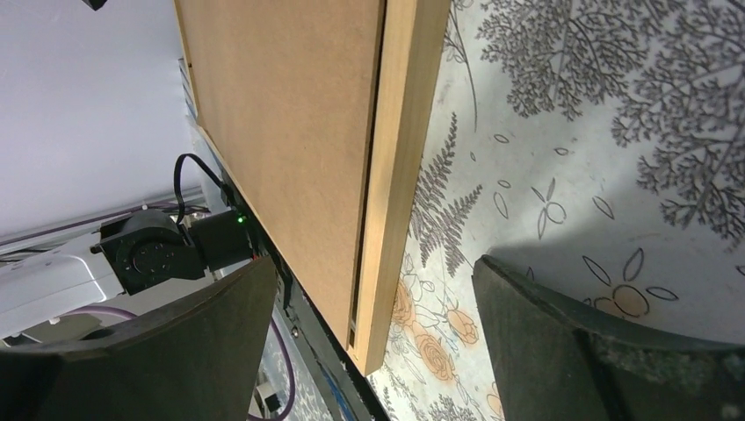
Along the approach vector, what's the offset from the TCP to the brown board @ 283,53, in m? No need to be exact.
=> 0.12 metres.
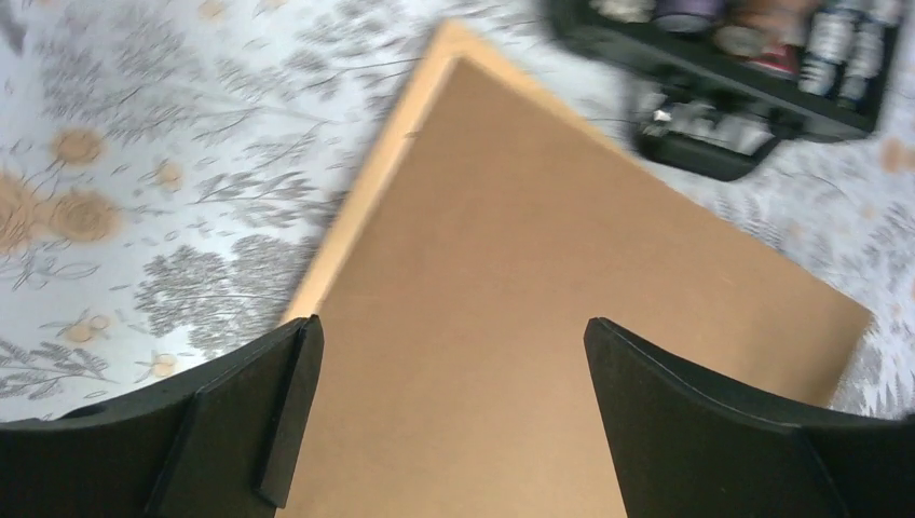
Along the approach vector, what's the offset from the TCP to the brown board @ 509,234, in m? No need to be exact.
=> 0.16 metres.
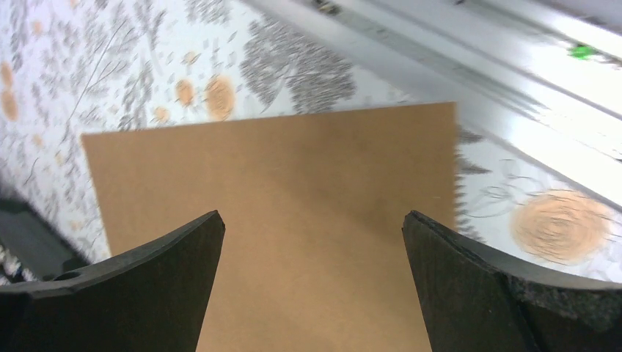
Along the approach vector, what's the offset from the TCP to the brown board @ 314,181, in m? No need to be exact.
=> 0.06 metres.
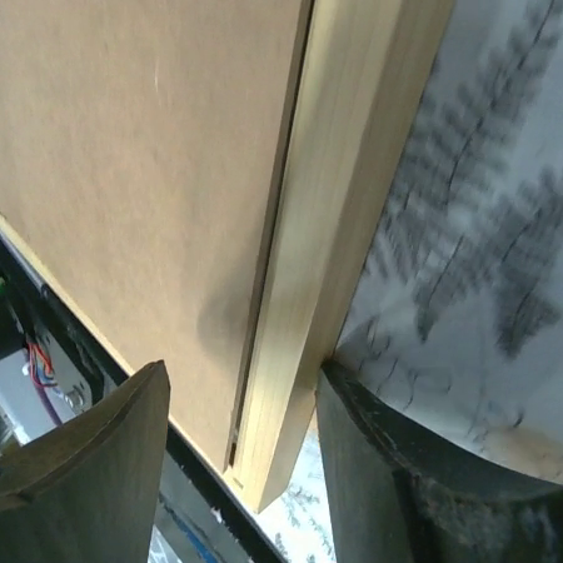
Along the approach vector, what's the offset from the TCP to the brown board @ 103,106, in m? No need to be exact.
=> 0.07 metres.
